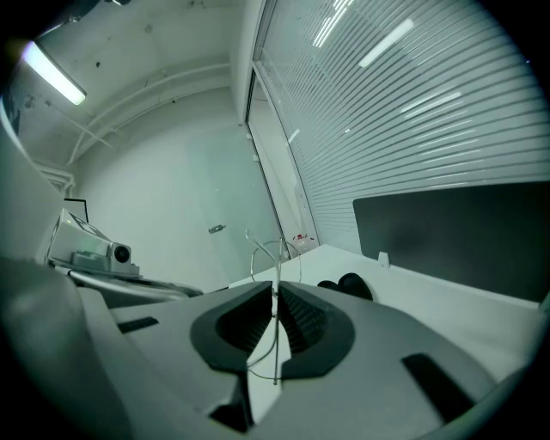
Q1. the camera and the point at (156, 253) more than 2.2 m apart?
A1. no

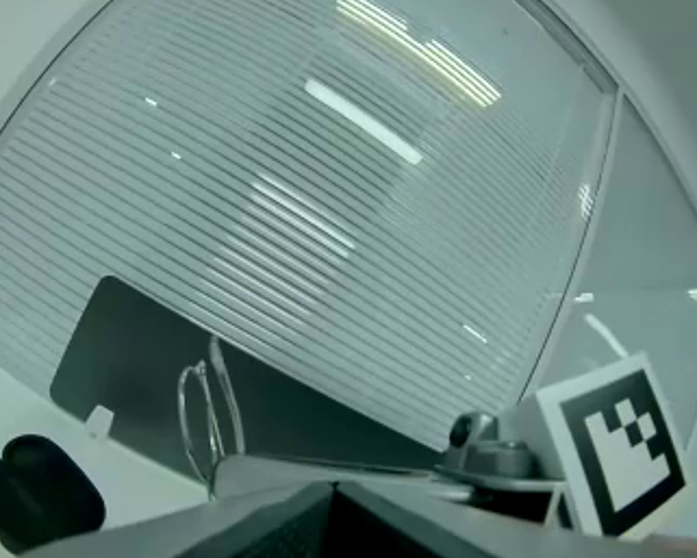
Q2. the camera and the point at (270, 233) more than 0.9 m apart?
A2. no

